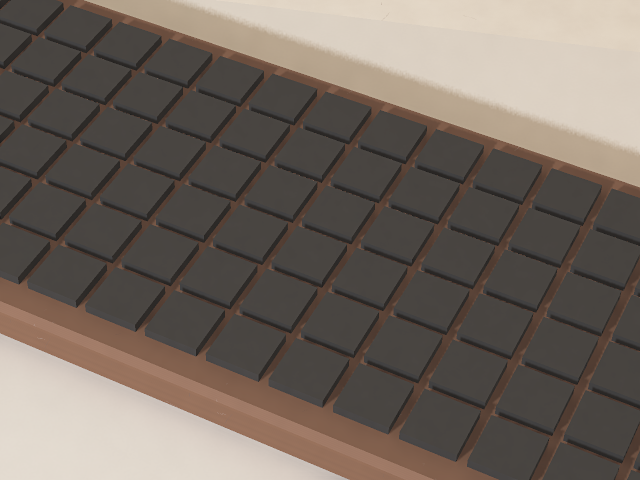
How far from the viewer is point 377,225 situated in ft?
1.486

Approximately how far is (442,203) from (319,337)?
0.063m

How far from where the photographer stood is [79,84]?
0.494 metres

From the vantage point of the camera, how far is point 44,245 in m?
0.445

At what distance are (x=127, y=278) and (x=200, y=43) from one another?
10.9 cm

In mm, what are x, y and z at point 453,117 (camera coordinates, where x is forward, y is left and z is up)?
(512, -44, 40)

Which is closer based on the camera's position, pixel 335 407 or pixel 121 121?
pixel 335 407

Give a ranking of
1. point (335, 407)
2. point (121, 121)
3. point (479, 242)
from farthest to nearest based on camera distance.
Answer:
point (121, 121), point (479, 242), point (335, 407)

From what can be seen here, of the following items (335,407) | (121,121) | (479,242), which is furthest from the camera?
(121,121)

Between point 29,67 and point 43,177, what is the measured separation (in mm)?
49

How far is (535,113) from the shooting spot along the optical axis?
20.23 inches

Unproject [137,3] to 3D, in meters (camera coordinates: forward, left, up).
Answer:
(0.551, 0.064, 0.083)

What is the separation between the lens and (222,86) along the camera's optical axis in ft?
1.622

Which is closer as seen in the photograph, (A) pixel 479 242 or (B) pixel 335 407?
(B) pixel 335 407

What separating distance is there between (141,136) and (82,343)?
0.263 ft

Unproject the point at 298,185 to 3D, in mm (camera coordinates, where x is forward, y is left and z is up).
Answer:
(464, 6, 16)

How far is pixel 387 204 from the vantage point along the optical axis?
463 mm

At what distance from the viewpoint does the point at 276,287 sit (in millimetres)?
435

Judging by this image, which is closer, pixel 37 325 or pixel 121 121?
pixel 37 325

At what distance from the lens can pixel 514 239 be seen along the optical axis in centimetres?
45.0

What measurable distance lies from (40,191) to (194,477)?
0.340 feet

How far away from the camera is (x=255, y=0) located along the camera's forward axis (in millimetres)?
2081
